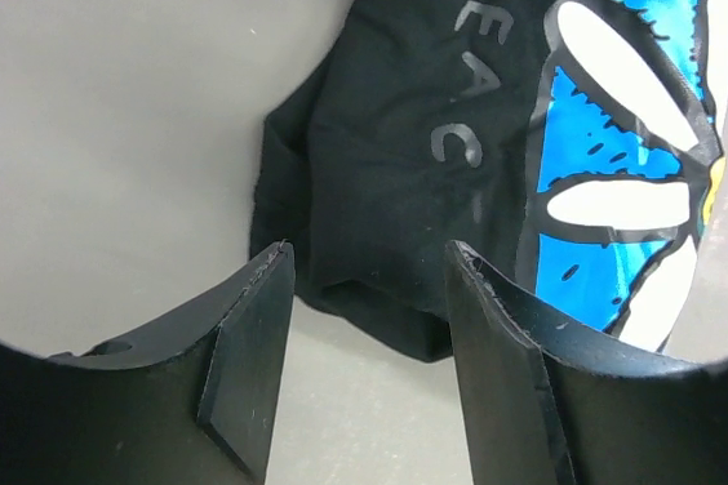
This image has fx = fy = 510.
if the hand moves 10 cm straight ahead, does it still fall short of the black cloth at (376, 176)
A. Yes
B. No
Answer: B. No
